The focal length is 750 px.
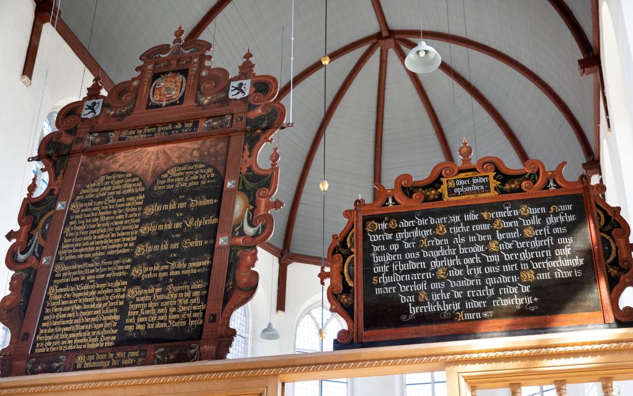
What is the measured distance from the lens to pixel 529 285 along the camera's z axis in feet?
25.2

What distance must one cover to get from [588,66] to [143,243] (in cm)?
789

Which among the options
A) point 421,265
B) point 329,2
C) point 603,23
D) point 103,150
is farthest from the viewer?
point 329,2

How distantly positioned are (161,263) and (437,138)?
12.1m

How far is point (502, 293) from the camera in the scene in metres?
7.67

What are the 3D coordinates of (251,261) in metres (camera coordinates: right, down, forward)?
(-0.72, 0.70, 8.27)

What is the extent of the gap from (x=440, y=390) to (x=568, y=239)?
11.3m

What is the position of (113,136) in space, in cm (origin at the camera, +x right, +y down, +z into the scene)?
(-264, -79, 976)

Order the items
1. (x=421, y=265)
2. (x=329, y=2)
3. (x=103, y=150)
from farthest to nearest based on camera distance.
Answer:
1. (x=329, y=2)
2. (x=103, y=150)
3. (x=421, y=265)

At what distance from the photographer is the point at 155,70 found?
401 inches

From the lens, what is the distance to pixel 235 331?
8055 millimetres

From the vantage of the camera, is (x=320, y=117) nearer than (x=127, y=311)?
No

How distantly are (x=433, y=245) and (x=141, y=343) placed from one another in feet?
10.9

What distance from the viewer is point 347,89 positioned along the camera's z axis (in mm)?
19031

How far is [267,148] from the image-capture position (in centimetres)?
1870

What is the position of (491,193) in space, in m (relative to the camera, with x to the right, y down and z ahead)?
(1.94, -0.05, 8.34)

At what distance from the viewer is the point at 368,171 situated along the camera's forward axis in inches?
789

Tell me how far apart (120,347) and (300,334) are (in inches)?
459

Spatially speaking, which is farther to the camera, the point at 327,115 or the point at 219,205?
the point at 327,115

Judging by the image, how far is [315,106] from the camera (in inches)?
744

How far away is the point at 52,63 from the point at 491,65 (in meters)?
9.52

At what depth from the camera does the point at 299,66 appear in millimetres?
17750

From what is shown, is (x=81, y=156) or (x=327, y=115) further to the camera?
(x=327, y=115)
